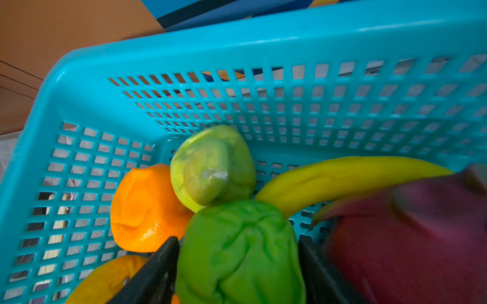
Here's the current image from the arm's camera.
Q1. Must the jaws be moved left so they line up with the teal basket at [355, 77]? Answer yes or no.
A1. no

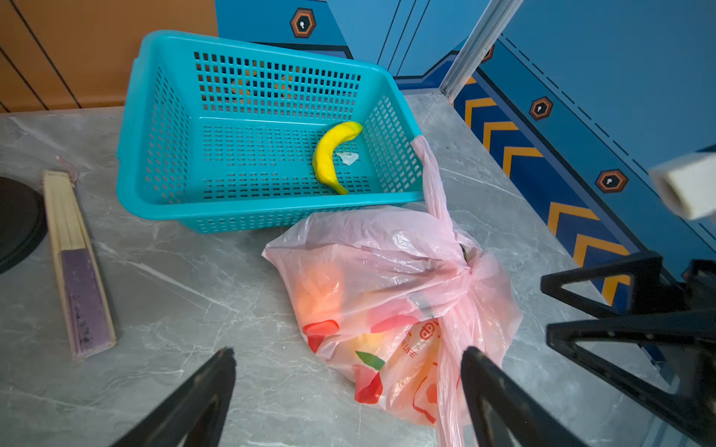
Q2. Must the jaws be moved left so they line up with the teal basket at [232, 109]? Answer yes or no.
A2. yes

